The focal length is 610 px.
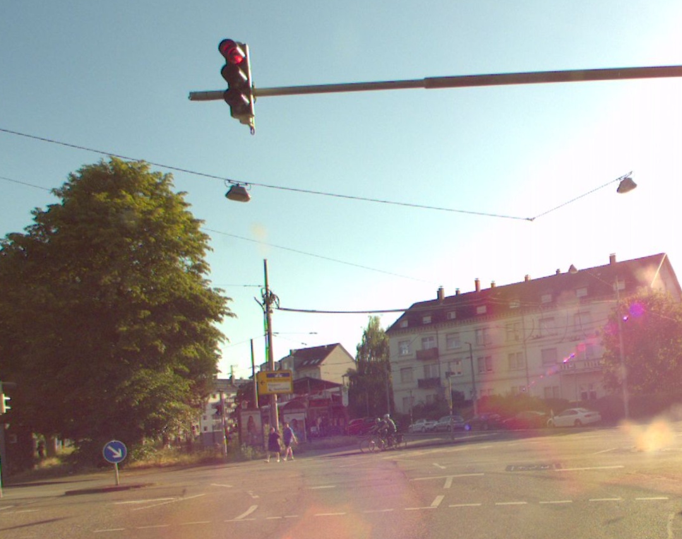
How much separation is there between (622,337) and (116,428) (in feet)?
113

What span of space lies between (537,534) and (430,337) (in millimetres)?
73552

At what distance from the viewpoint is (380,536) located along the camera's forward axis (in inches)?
278

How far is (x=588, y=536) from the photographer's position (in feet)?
19.5

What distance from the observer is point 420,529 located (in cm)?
719

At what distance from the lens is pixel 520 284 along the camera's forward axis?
254 feet

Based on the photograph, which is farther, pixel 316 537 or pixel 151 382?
pixel 151 382

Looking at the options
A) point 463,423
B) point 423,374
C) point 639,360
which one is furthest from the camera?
point 423,374

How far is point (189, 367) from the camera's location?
4036 cm

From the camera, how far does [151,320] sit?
33.5 metres

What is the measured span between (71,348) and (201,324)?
5.99m

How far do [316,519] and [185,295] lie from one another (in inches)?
1070

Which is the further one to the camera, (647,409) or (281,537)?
(647,409)

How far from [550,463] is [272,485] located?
648cm

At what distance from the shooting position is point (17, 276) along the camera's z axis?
111 ft

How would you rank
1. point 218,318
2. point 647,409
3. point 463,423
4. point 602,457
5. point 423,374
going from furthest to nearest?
point 423,374, point 463,423, point 647,409, point 218,318, point 602,457

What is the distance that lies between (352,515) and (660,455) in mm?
8646

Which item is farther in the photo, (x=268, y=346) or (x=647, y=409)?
(x=647, y=409)

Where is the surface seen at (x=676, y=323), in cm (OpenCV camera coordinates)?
(2585, 344, 4338)

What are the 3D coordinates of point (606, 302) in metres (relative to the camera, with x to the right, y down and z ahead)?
(28.45, 2.76, 62.25)

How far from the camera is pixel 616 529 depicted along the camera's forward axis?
20.4 feet

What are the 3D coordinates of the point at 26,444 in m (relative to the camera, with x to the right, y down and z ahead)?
(-15.64, 9.19, 35.70)

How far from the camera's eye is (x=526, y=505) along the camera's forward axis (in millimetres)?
8101
